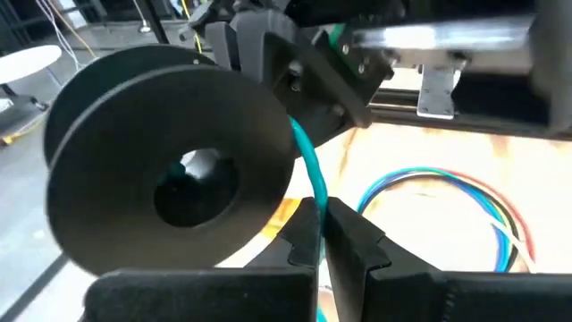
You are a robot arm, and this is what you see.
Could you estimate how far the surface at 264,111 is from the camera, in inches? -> 3.5 in
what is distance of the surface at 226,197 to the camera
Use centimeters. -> 9.6 cm
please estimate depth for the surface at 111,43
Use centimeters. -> 334.7 cm
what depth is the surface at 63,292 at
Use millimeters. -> 1243 mm
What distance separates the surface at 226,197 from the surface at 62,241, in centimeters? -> 4.4 cm
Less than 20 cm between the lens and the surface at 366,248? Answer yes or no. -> yes
